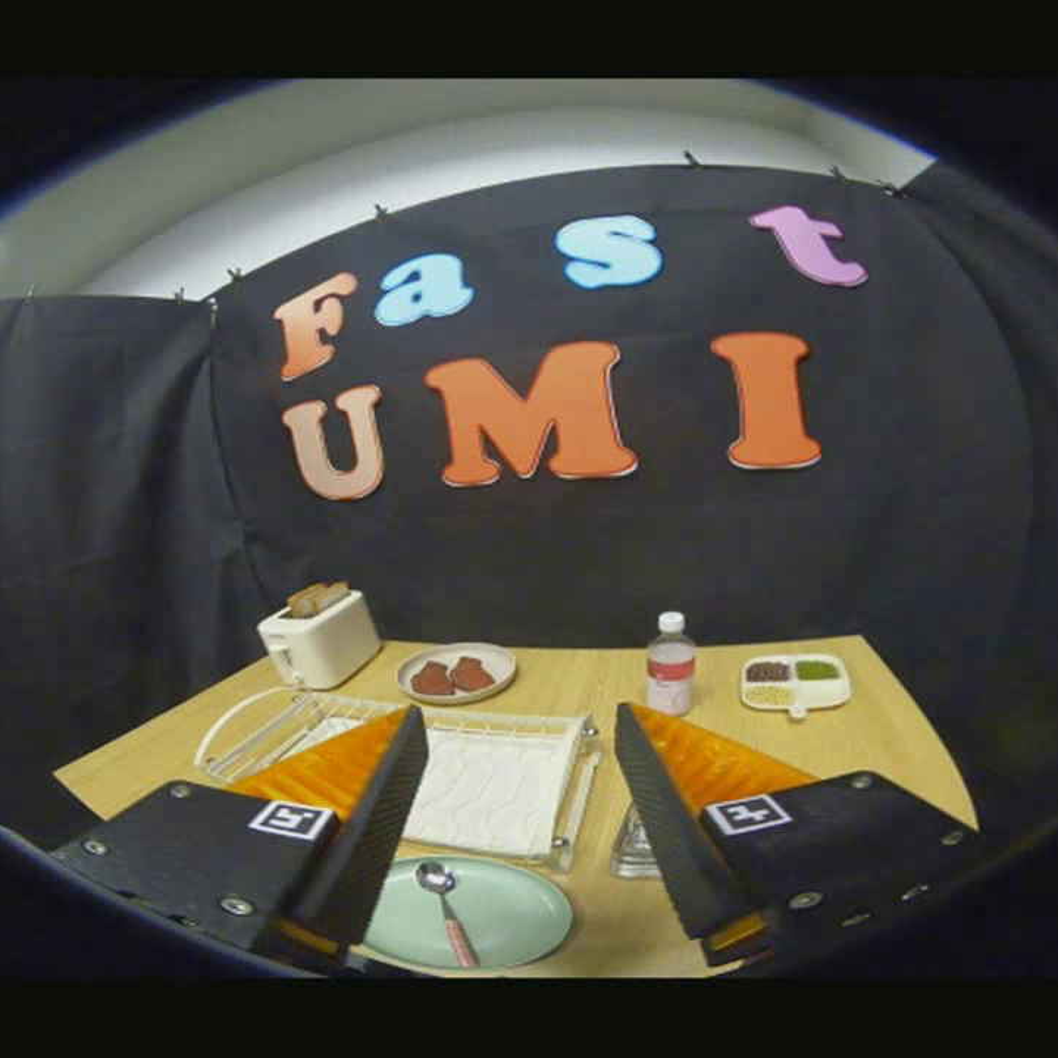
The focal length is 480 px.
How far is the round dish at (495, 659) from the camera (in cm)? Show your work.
True size ≈ 20.1 cm
Opposite edges: (397, 681), (516, 667)
Size in the image = √((516 - 397)² + (681 - 667)²) = 120 px
Depth = focal length × true size / size in the image = 480 × 20.1 / 120 = 80.4 cm
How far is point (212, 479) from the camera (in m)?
1.042
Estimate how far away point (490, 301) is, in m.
0.724
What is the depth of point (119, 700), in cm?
86.1
